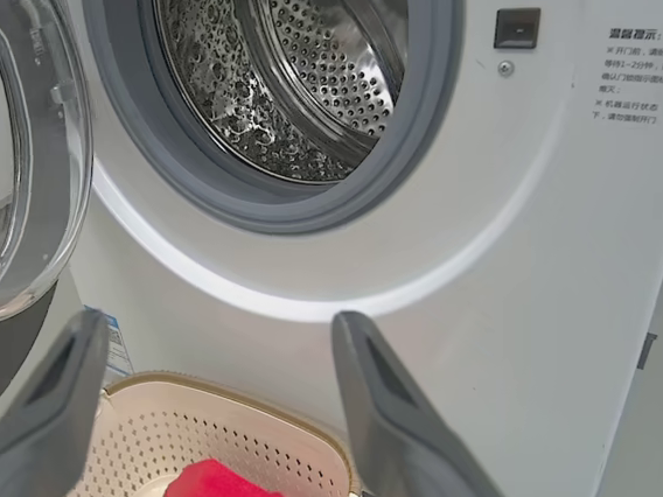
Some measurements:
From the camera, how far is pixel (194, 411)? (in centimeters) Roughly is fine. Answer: 51 centimeters.
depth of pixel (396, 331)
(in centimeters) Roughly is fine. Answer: 42 centimeters.
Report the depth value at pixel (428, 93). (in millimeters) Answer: 357 millimeters.
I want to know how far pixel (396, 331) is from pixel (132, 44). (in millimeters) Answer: 293 millimeters.
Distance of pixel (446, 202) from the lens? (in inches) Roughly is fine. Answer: 15 inches.
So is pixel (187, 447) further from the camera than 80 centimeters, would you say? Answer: No.
